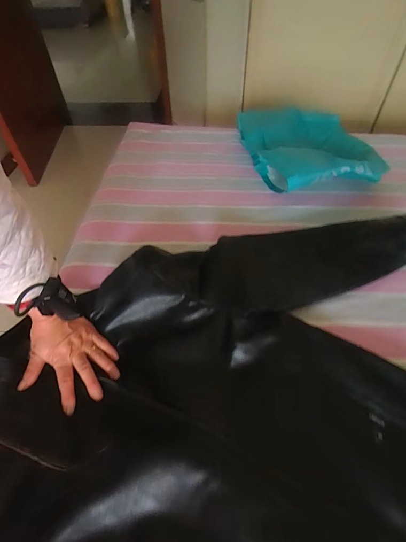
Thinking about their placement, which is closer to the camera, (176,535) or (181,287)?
(176,535)

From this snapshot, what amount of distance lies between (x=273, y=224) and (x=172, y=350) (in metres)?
0.38

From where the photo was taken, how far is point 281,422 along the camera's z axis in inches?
15.49

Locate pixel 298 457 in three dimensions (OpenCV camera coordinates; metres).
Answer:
(0.118, 0.229, 0.365)

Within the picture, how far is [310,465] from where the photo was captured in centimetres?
36.0

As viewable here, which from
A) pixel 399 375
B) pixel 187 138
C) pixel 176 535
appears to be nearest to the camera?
pixel 176 535

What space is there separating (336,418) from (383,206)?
0.54m

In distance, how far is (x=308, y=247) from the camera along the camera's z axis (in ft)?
1.92

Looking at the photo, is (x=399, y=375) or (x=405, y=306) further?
(x=405, y=306)

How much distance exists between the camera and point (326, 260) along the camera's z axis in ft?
1.87

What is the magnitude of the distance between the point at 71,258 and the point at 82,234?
0.07m

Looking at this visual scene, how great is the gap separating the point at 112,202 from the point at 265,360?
0.53 meters

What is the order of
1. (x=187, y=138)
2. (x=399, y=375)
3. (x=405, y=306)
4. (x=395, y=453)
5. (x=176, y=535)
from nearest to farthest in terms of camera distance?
(x=176, y=535), (x=395, y=453), (x=399, y=375), (x=405, y=306), (x=187, y=138)

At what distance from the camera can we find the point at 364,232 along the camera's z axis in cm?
59.8

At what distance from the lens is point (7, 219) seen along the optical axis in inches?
12.26

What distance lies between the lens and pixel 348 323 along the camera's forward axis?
1.686 ft

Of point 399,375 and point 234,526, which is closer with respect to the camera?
point 234,526

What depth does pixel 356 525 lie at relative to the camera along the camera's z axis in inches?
12.63

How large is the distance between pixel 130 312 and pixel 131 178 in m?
0.47

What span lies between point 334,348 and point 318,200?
16.05 inches

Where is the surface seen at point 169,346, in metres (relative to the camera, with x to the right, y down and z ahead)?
(-0.052, 0.119, 0.467)

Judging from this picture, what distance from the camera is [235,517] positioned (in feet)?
1.05

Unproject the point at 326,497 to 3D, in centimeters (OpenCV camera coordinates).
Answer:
(14.0, 25.7, 33.8)
